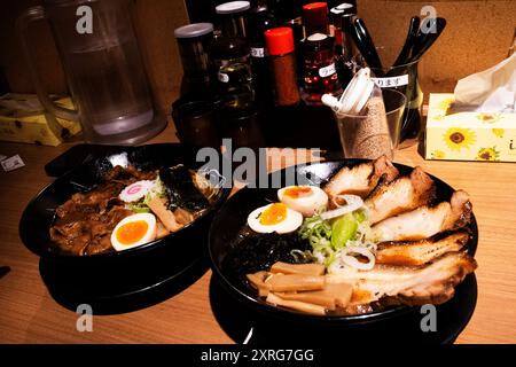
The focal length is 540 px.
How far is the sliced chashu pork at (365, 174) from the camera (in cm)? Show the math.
Opposite edges: (323, 190), (397, 169)
Physical span ≈ 7.6 cm
Span in the image = √((397 - 323)² + (190 - 169)²) = 77 px
Depth = focal length · physical span / span in the image = 540 · 7.6 / 77 = 53.3 cm
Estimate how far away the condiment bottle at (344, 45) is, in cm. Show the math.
Opposite edges: (344, 2), (341, 88)
Physical span ≈ 10.9 cm
Span in the image = √((344 - 341)² + (88 - 2)²) = 86 px
Depth = focal length · physical span / span in the image = 540 · 10.9 / 86 = 68.4 cm
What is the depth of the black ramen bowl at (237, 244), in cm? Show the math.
Opposite edges: (208, 242), (477, 242)
Physical span ≈ 25.2 cm
Span in the image = 477 - 208 = 269 px
Depth = focal length · physical span / span in the image = 540 · 25.2 / 269 = 50.6 cm
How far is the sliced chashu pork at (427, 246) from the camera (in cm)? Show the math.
Opposite edges: (375, 258), (467, 243)
Physical span ≈ 7.8 cm
Span in the image = √((467 - 375)² + (258 - 243)²) = 93 px
Depth = focal length · physical span / span in the image = 540 · 7.8 / 93 = 45.3 cm
